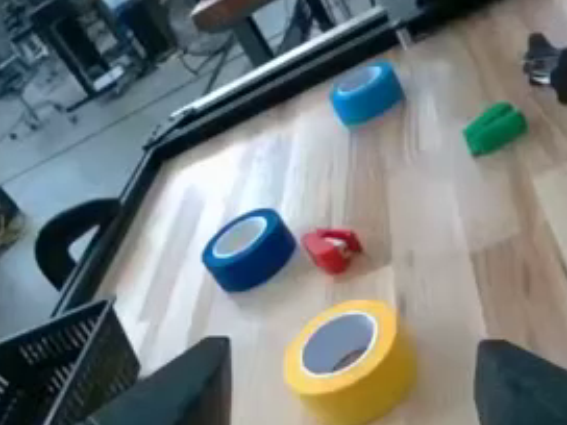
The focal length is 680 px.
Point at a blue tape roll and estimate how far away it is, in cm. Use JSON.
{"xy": [251, 246], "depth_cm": 44.8}
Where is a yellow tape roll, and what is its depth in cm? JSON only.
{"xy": [349, 355], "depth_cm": 32.0}
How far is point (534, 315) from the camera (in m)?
0.308
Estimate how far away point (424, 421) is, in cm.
29.3
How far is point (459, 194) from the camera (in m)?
0.416
